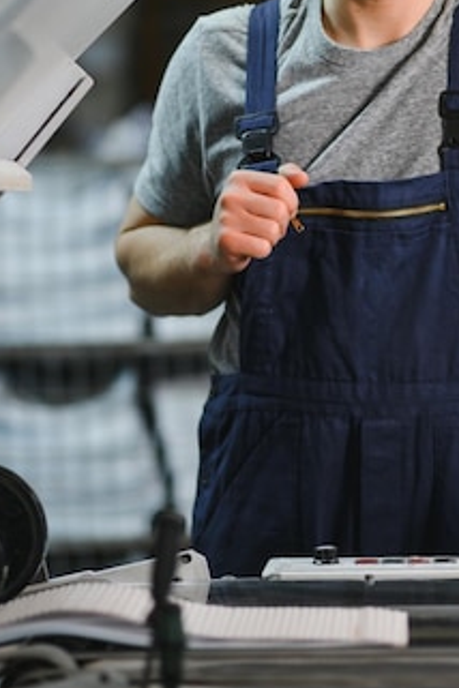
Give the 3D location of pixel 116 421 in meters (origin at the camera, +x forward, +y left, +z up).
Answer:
(4.40, 0.24, -0.17)

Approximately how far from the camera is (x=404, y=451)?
7.14 ft

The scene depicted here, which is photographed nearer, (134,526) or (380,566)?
(380,566)

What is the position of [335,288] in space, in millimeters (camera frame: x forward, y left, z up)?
(2216, -116, 61)

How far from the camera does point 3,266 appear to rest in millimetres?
4443

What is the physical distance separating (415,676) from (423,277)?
762mm

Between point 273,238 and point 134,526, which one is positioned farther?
point 134,526

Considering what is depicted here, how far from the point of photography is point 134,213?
2480 mm

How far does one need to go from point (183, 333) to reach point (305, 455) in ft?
6.91

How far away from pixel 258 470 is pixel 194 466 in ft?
6.76

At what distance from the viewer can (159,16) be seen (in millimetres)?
12593

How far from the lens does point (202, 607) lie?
5.49 feet

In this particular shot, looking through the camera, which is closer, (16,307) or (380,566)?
(380,566)

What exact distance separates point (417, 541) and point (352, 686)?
0.74 m

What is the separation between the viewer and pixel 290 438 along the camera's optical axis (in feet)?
7.29

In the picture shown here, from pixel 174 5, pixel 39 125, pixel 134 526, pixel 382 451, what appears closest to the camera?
pixel 39 125

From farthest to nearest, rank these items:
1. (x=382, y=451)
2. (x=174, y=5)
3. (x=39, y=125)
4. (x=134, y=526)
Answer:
1. (x=174, y=5)
2. (x=134, y=526)
3. (x=382, y=451)
4. (x=39, y=125)

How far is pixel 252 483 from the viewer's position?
2.25m

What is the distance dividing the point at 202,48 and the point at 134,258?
259mm

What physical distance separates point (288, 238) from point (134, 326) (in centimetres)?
212

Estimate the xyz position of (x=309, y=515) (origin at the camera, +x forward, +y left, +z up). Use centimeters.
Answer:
(222, -9, -19)

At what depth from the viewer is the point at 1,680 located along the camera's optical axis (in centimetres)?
160

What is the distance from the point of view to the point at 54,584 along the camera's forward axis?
6.10ft
